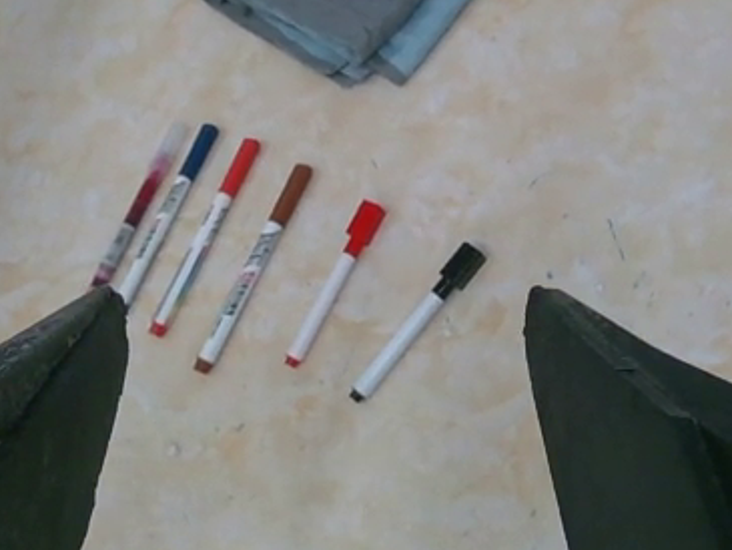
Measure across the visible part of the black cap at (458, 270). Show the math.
Physical size ≈ 3.4 cm
Edge pixels: (438, 297), (477, 248)
Size in pixels = √((477 - 438)² + (297 - 248)²) = 63 px
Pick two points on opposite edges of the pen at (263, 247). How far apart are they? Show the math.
Physical size ≈ 14.1 cm
Edge pixels: (200, 372), (306, 165)
Size in pixels = √((306 - 200)² + (372 - 165)²) = 233 px
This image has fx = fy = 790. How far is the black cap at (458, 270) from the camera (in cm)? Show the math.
Depth = focal length · physical size / size in pixels = 790 · 3.4 / 63 = 42.6 cm
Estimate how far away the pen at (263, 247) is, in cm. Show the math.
Depth = focal length · physical size / size in pixels = 790 · 14.1 / 233 = 47.8 cm
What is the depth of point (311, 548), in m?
0.395
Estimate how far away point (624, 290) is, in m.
0.397
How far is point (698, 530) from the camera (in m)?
0.078
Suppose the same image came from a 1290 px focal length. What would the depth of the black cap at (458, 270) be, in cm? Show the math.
Depth = focal length · physical size / size in pixels = 1290 · 3.4 / 63 = 69.6 cm
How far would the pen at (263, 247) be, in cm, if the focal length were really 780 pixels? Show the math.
Depth = focal length · physical size / size in pixels = 780 · 14.1 / 233 = 47.2 cm
